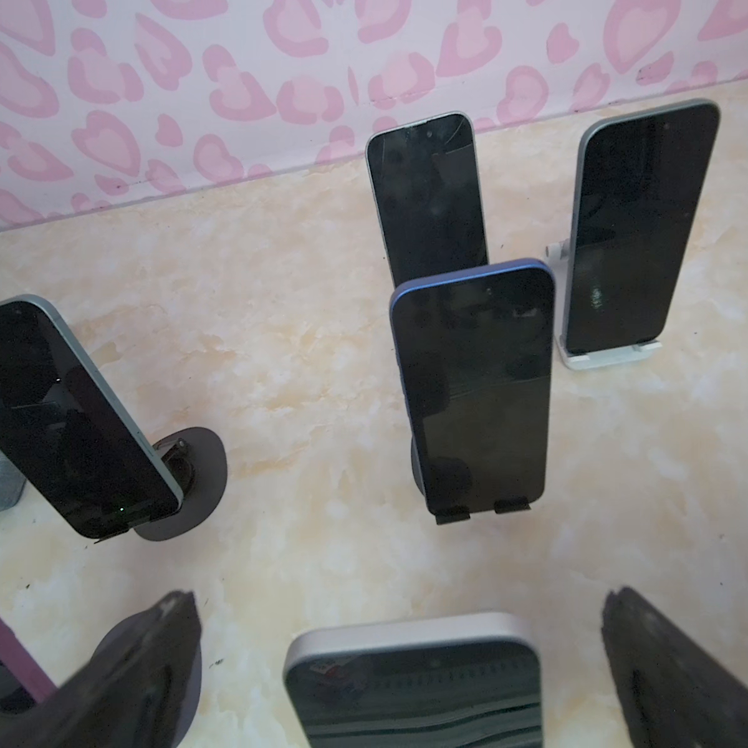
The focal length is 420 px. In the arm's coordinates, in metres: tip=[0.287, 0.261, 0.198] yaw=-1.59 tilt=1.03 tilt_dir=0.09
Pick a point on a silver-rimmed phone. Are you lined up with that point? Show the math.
Silver-rimmed phone: at (411, 687)
Going straight down, the gripper lands at: (412, 622)
Gap right in the picture: about -0.002 m
Gap up in the picture: about -0.014 m
Picture right, in the arm's axes = (cos(yaw), sin(yaw)) = (cos(-1.59), sin(-1.59)) = (-0.019, -1.000)
Picture up, in the arm's axes = (-sin(yaw), cos(yaw)) = (1.000, -0.019)
Move = gap right * picture right + gap up * picture up = -0.002 * (-0.019, -1.000) + (-0.014) * (1.000, -0.019) = (-0.014, 0.002) m
Target = tip + move = (0.287, 0.261) + (-0.014, 0.002) = (0.273, 0.263) m
Distance to move = sqrt((-0.014)^2 + 0.002^2) = 0.014 m
Lined up (within 0.02 m)? 0.014 < 0.02, so yes
